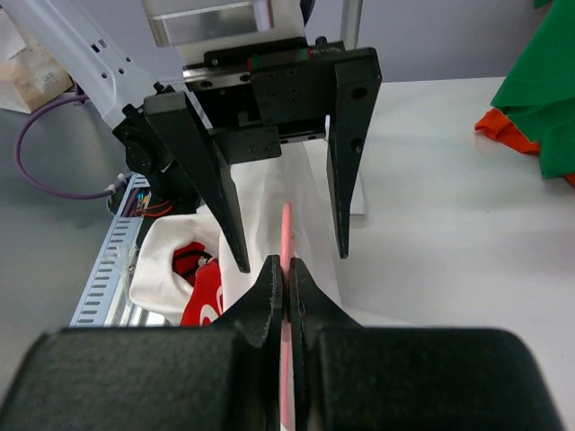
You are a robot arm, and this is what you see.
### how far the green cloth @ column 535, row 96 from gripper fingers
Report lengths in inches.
Around 10.3 inches to the green cloth @ column 535, row 96.

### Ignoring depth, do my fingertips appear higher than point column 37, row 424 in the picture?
Yes.

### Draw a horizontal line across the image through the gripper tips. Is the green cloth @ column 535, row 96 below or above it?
The green cloth @ column 535, row 96 appears above the gripper tips in the image.

